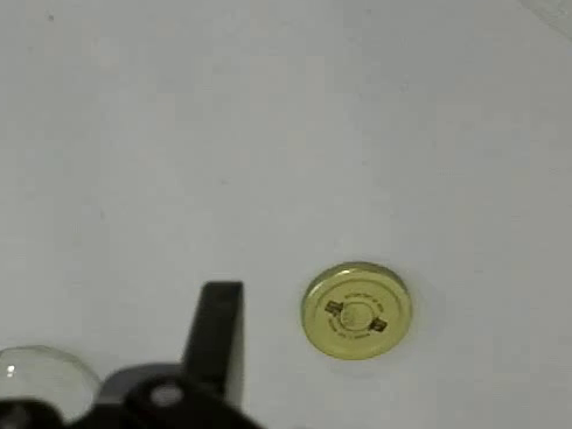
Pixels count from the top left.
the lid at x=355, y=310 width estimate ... 6.8 cm
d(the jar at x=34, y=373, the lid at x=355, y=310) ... 19.7 cm
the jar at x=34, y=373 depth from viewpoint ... 51.5 cm
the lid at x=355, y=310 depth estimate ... 52.3 cm
